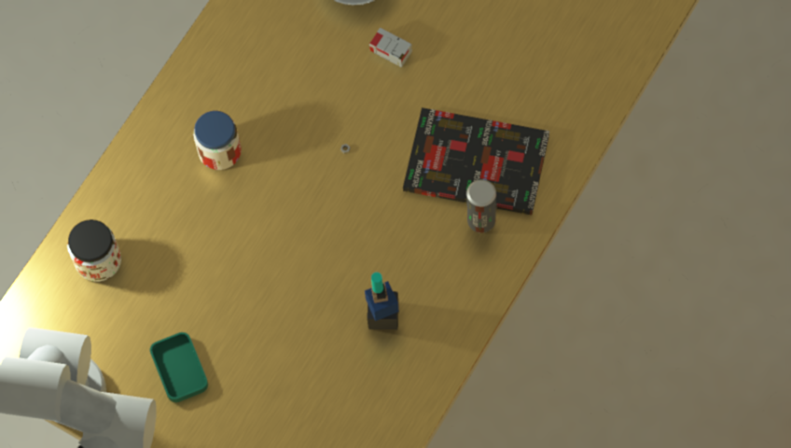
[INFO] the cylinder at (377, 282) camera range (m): 4.19
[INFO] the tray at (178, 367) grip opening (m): 0.07
